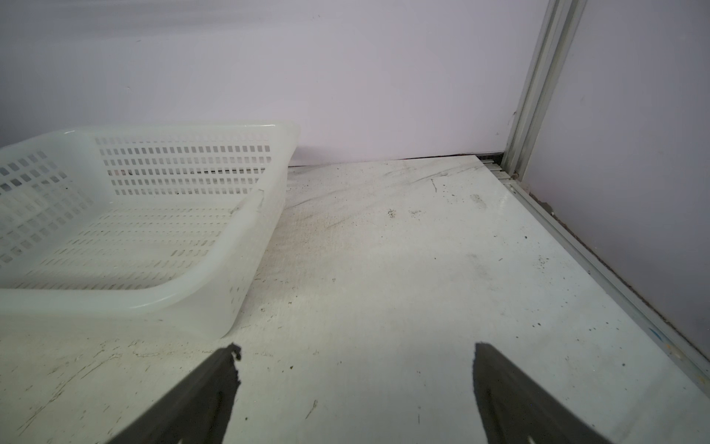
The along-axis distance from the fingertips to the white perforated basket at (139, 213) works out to 25.7 cm.
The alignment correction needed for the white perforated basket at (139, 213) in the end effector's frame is 30.8 cm left and 6.8 cm down.
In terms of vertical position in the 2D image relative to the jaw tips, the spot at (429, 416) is further down.
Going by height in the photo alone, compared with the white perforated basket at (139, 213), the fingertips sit lower.
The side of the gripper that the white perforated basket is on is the left.
